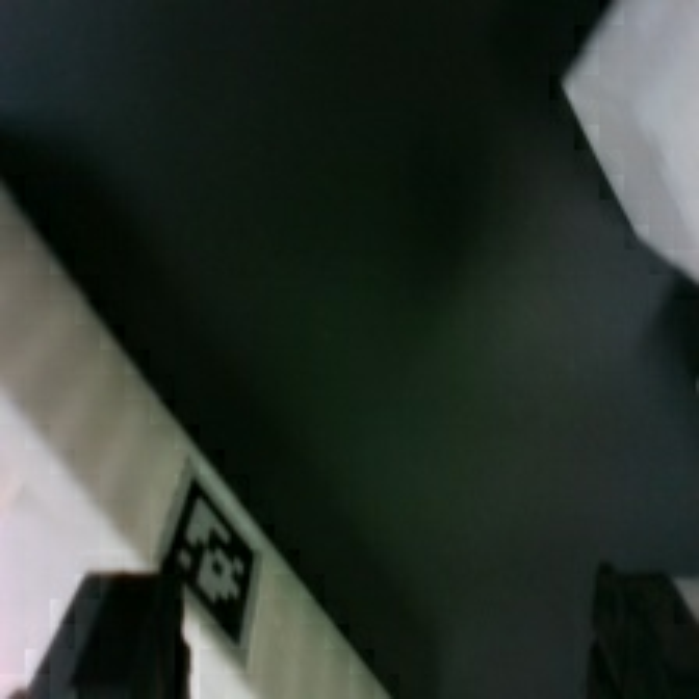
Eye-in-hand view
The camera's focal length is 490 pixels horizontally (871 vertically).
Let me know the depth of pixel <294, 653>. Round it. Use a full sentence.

The range from the camera to pixel <294, 653> is 13 centimeters.

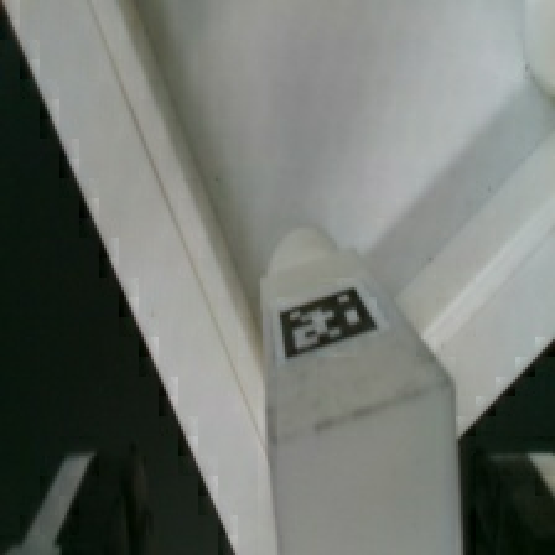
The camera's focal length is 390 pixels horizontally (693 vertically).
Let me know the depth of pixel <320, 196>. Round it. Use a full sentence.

The range from the camera to pixel <320, 196> is 15 centimeters.

